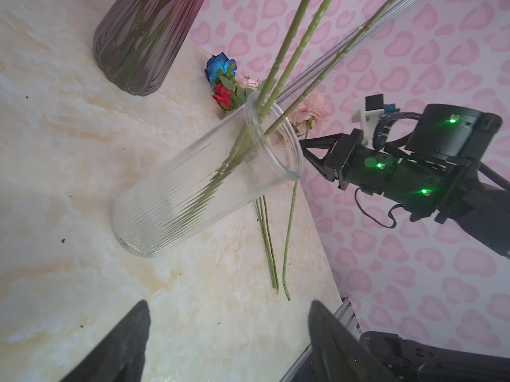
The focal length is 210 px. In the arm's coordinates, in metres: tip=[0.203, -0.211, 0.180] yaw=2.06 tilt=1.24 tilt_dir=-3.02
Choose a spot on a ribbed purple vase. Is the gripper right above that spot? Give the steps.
Ribbed purple vase: pixel (142, 29)
Where the gripper would land: (84, 335)
Offset right in the image ≈ -0.069 m (measured in the arm's xy plane; from this camera angle, the point appears right of the landing spot)
Offset up in the image ≈ 0.295 m
Image right, in the arm's axes = (cos(yaw), sin(yaw)) = (cos(2.06), sin(2.06)) = (-0.470, 0.883)
Image up, in the arm's axes = (-sin(yaw), cos(yaw)) = (-0.883, -0.470)
Move = offset right · image right + offset up · image up = -0.069 · (-0.470, 0.883) + 0.295 · (-0.883, -0.470) = (-0.228, -0.200) m
Goal = tip + move = (0.203, -0.211) + (-0.228, -0.200) = (-0.025, -0.411) m
Length of the move = √((-0.228)² + (-0.200)²) = 0.303 m
Lined up (within 0.02 m)? 0.303 ≥ 0.02, so no
